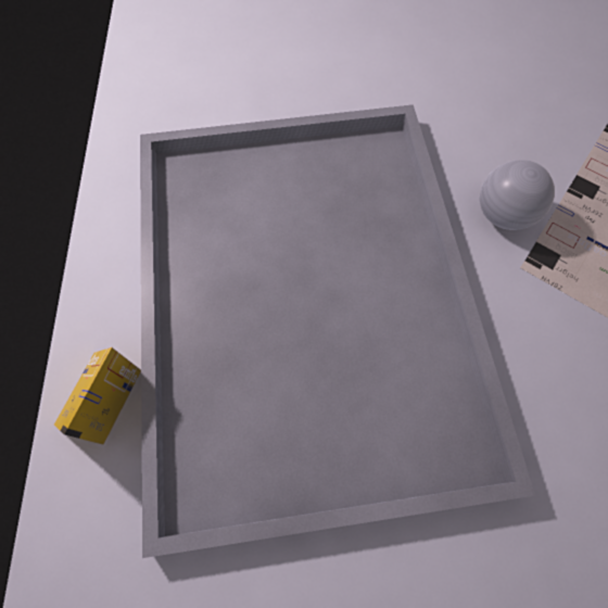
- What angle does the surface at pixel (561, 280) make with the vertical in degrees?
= 90
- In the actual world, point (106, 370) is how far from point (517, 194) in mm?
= 229
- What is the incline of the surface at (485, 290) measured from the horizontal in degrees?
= 0
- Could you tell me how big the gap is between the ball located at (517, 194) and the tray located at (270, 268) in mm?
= 21
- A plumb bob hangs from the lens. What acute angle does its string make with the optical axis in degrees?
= 23
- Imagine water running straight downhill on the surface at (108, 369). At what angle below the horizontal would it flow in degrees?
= 89
